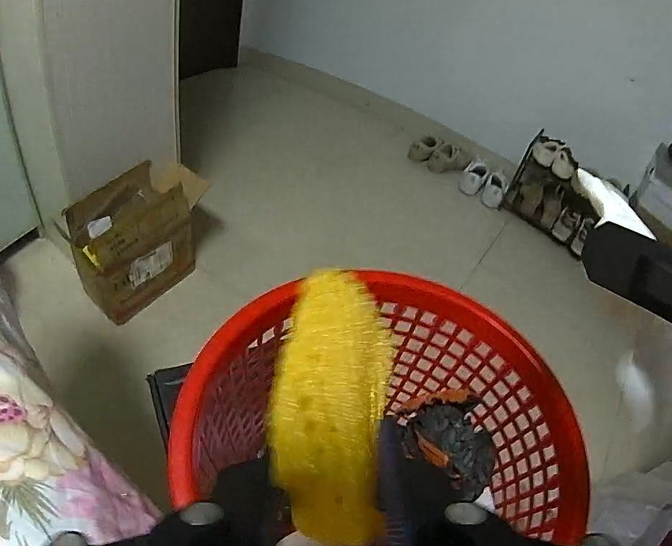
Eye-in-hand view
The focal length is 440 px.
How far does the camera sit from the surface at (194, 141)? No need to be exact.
Approx. 151 cm
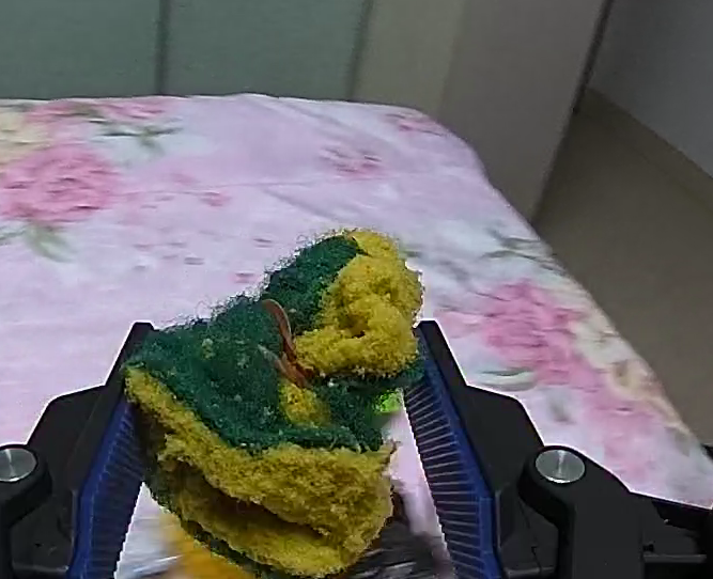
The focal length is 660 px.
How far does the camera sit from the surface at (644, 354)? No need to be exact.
Approx. 141 cm
